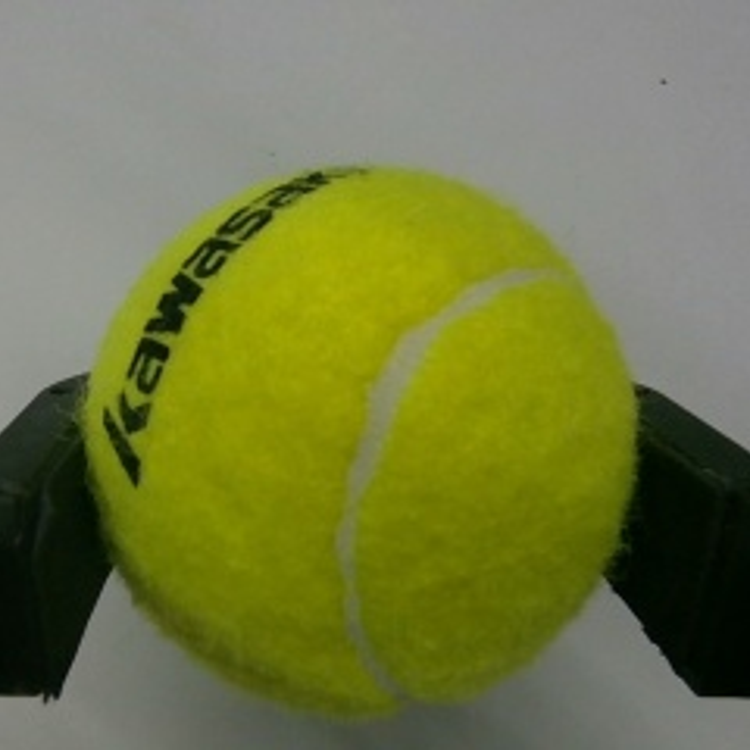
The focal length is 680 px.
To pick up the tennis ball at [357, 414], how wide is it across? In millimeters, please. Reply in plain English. The tennis ball at [357, 414] is approximately 58 mm in width.
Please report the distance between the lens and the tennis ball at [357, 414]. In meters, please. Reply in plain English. The tennis ball at [357, 414] appears at a camera distance of 0.061 m.
